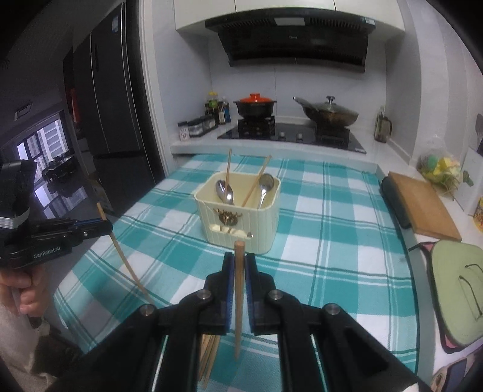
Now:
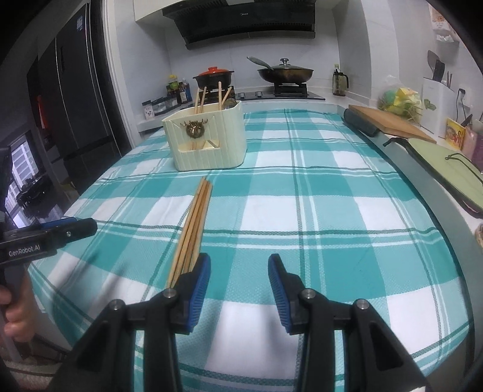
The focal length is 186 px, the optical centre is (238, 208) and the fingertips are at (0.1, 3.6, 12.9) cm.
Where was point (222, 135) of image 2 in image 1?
[255, 230]
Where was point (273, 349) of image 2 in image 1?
out of view
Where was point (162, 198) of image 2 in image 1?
[190, 276]
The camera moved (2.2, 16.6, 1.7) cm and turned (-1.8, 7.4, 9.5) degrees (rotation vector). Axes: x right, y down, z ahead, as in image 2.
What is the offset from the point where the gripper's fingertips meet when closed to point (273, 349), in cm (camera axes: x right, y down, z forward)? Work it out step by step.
Same point in image 1: out of view, so can't triangulate
Depth by eye ≈ 12.5 cm
Right of the camera ≈ 3.1 cm
Down from the camera ≈ 12.2 cm
From the fingertips = (right, down, depth) − fingertips = (3.1, 12.2, 12.5) − (0.1, 3.6, 12.9) = (3.0, 8.6, -0.4) cm
If I closed now, would that point be between the fingertips? no
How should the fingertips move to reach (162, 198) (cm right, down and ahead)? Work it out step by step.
Same point in image 1: (190, 276)
Lens distortion: too large to triangulate
Depth by eye ≈ 32.8 cm
Right of the camera ≈ -14.1 cm
Down from the camera ≈ -1.9 cm
From the fingertips = (right, down, depth) − fingertips = (-14.1, -1.9, 32.8) − (0.1, 3.6, 12.9) = (-14.2, -5.5, 19.9) cm
If I closed now, would that point be between the fingertips? no
